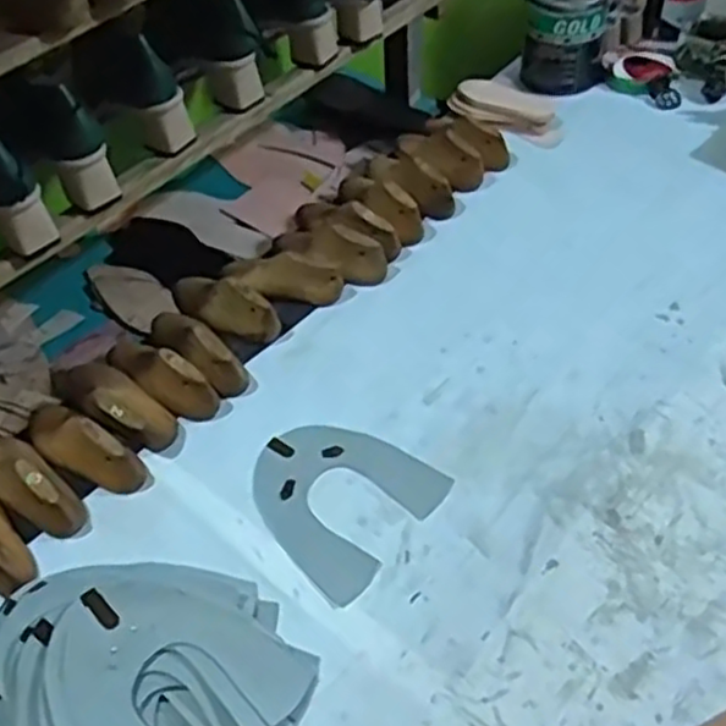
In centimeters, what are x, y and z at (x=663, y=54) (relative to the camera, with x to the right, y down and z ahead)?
(43.2, -44.4, 118.0)

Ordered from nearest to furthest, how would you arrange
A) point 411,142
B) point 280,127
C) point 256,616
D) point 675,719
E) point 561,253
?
1. point 675,719
2. point 256,616
3. point 561,253
4. point 411,142
5. point 280,127

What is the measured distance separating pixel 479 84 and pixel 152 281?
1.751ft

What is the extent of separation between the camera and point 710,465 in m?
0.752

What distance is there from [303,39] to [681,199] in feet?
1.679

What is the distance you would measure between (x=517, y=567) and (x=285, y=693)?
218 mm

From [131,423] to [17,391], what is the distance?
35.1cm

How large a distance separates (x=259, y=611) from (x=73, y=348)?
558mm

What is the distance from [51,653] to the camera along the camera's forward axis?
1.971 feet

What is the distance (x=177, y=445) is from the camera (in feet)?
2.609

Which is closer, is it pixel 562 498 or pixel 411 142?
pixel 562 498

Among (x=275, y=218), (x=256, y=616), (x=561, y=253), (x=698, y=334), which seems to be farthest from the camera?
(x=275, y=218)

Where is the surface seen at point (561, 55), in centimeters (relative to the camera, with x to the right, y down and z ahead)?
(27.1, -42.0, 112.2)

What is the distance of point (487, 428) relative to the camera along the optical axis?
79.2cm

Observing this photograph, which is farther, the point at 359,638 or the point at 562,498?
the point at 562,498

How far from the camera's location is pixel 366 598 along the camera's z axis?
27.13 inches

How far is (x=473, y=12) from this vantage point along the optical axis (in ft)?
5.984

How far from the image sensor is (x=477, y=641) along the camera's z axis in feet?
2.158

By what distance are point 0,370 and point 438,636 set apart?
2.283ft

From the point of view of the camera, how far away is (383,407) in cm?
81.2

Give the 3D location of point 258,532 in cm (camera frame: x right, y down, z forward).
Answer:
(-9.2, 15.0, 73.0)

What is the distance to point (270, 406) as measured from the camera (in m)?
0.825

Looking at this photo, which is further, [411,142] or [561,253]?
[411,142]
